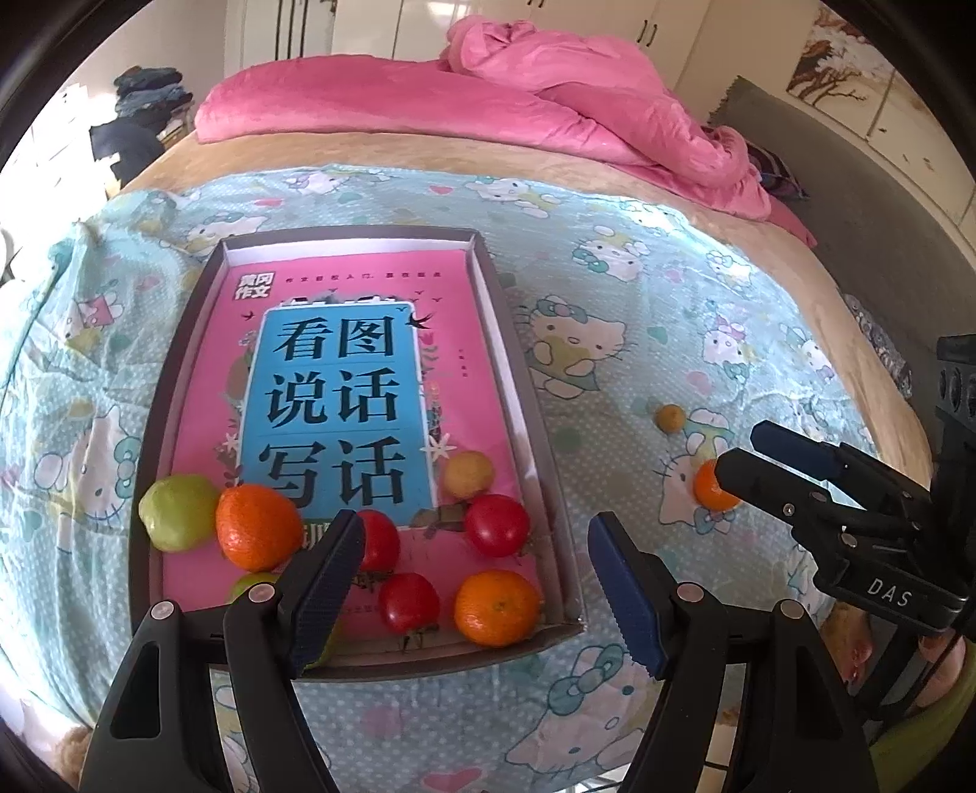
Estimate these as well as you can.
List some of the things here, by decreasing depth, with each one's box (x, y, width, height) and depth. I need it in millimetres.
- red tomato: [464, 494, 66, 64]; 175 mm
- red tomato: [357, 509, 43, 64]; 159 mm
- red tomato: [378, 572, 62, 63]; 149 mm
- orange fruit: [454, 570, 87, 78]; 147 mm
- orange fruit: [216, 484, 88, 88]; 137 mm
- green fruit: [227, 572, 52, 32]; 129 mm
- green fruit: [138, 474, 82, 78]; 129 mm

